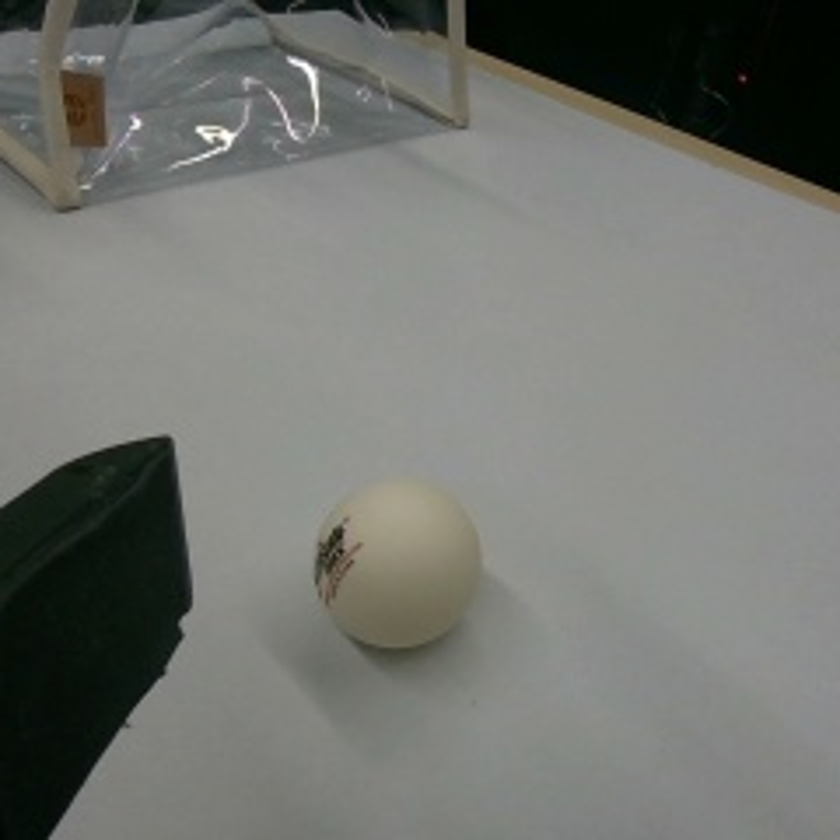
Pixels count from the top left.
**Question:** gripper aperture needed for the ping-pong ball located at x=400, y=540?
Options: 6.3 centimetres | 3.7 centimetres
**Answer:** 3.7 centimetres

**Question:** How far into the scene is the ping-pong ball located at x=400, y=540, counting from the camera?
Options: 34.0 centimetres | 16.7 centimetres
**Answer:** 16.7 centimetres

